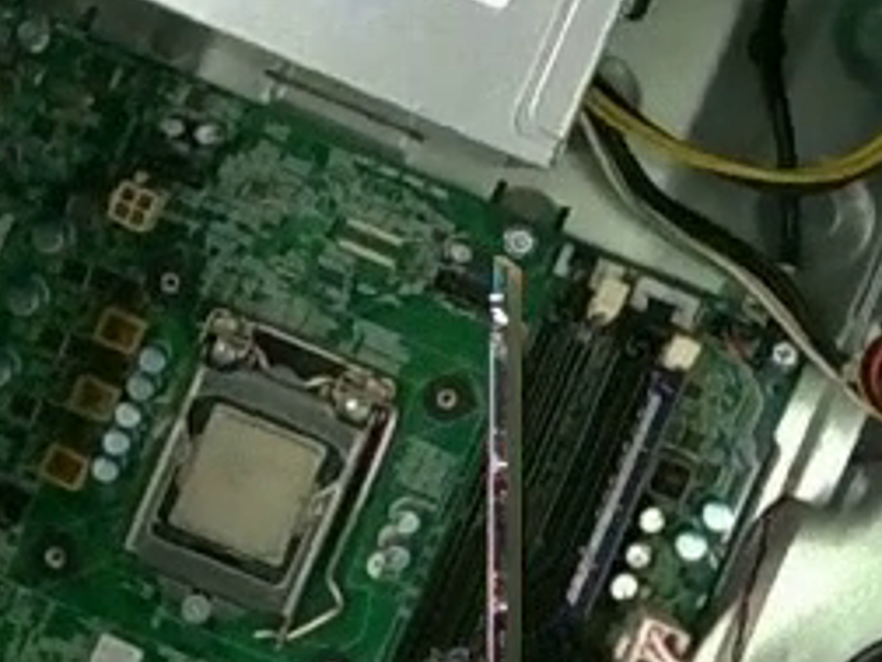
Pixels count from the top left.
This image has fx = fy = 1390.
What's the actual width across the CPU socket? 4.9 cm
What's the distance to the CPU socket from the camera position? 34.3 cm
